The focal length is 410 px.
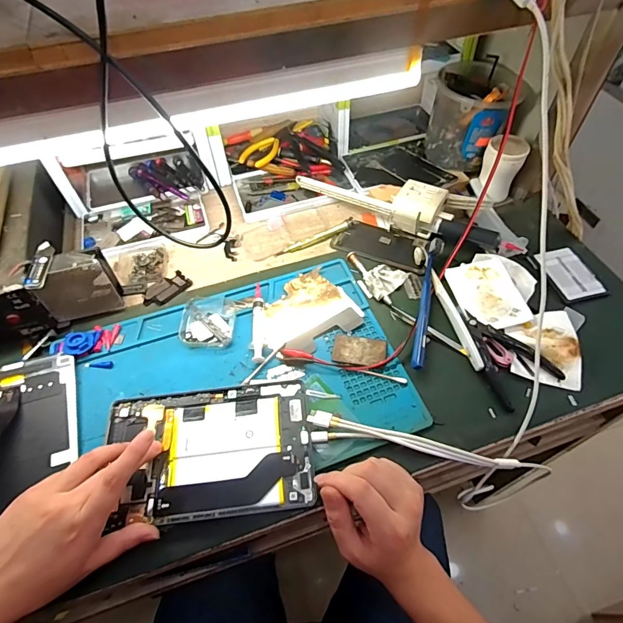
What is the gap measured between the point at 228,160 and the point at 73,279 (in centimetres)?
31.8

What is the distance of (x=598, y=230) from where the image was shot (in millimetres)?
1220

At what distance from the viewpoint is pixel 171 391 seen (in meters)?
0.45

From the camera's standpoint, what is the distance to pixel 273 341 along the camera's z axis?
479 millimetres

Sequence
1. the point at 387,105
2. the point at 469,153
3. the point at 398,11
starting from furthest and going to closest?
1. the point at 387,105
2. the point at 469,153
3. the point at 398,11

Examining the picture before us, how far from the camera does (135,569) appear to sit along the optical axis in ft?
1.15

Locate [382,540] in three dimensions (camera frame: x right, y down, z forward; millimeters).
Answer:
(57, 184, 328)

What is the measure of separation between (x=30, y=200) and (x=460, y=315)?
562mm

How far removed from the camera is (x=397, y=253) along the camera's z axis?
0.57m

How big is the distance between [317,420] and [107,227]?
446 millimetres

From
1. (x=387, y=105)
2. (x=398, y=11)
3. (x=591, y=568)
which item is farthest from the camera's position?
(x=591, y=568)

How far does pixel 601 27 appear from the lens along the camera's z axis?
423 mm

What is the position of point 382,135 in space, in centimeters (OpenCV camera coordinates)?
(12.8, -31.5, 72.9)

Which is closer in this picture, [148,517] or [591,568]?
[148,517]

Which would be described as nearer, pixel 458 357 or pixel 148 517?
pixel 148 517

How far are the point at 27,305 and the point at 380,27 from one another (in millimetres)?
461

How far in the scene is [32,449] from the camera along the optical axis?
40.6cm

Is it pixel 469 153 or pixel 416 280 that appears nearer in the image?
pixel 416 280

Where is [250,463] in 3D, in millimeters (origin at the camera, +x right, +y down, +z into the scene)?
(-60, 149, 397)

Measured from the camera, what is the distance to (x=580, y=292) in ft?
1.68

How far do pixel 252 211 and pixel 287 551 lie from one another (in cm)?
85.7

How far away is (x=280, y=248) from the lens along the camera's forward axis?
579 mm

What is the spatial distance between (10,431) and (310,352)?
0.32 m
